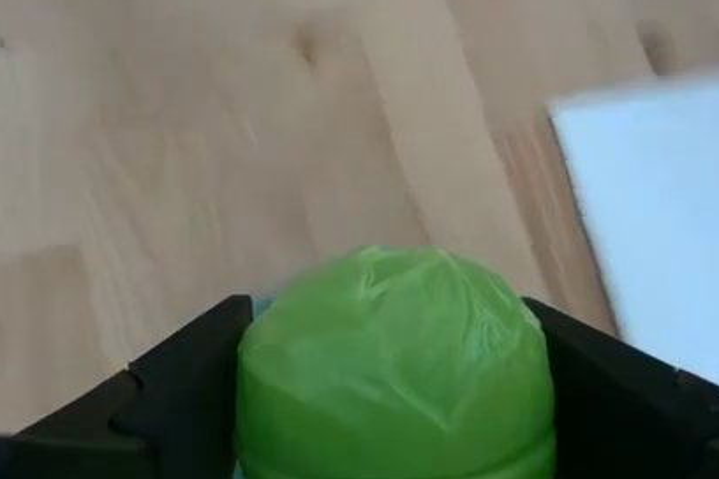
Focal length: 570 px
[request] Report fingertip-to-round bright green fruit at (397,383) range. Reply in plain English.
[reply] Measured at the fingertips, my distance to the round bright green fruit at (397,383) is 4.1 centimeters.
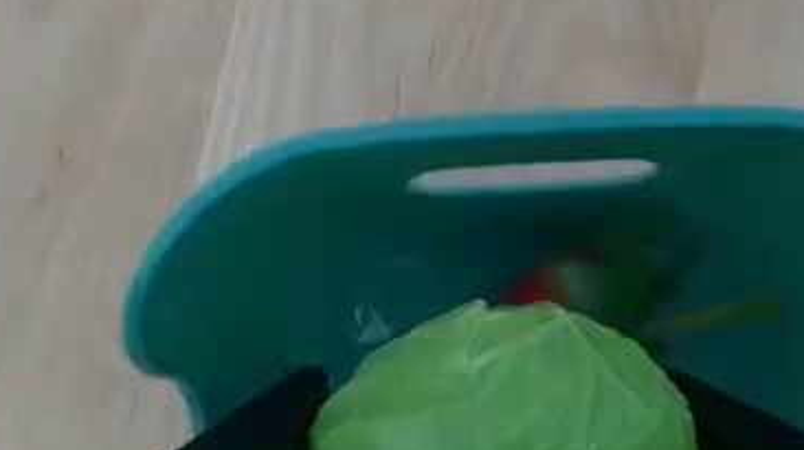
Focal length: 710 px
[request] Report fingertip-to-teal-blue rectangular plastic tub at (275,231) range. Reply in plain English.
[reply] Measured at the fingertips, my distance to the teal-blue rectangular plastic tub at (275,231) is 4.3 centimeters.
